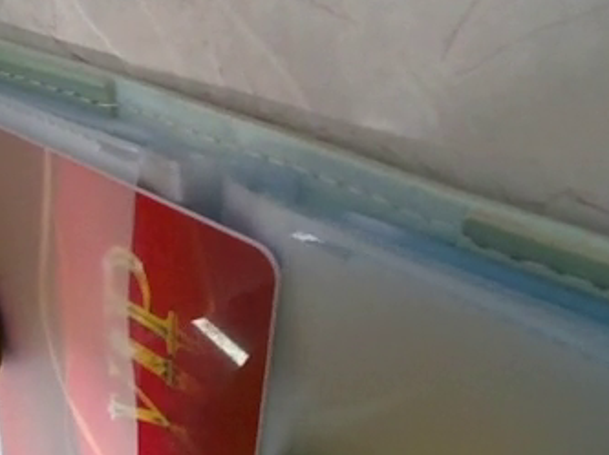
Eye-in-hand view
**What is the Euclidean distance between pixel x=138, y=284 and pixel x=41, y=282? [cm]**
about 2.1 centimeters

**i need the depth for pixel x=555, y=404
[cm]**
about 6.7 centimeters

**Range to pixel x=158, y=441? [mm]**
about 97 millimeters

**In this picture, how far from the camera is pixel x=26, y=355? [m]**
about 0.109 meters

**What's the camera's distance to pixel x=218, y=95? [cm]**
about 7.8 centimeters

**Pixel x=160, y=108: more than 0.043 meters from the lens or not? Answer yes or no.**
yes

